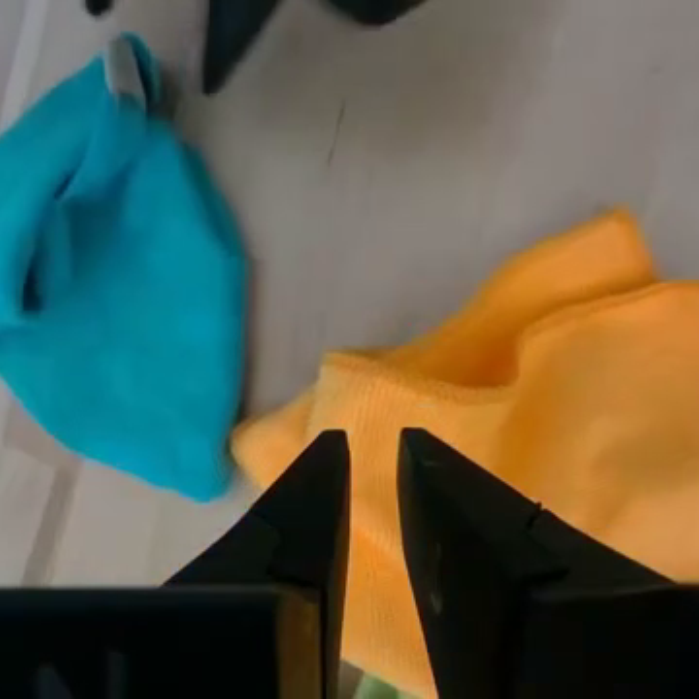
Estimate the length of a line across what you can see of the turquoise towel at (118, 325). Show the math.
Actual span ~ 16.4 cm
Edge pixels: (17, 123), (206, 500)
Span in pixels = sqrt((206 - 17)**2 + (500 - 123)**2) = 422 px
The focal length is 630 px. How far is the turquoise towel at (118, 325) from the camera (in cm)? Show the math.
Depth = focal length * actual span / span in pixels = 630 * 16.4 / 422 = 24.5 cm
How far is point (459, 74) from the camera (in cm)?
23.0
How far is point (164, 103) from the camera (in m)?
0.270
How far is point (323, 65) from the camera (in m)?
0.247
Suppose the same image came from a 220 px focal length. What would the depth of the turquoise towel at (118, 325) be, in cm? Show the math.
Depth = focal length * actual span / span in pixels = 220 * 16.4 / 422 = 8.5 cm
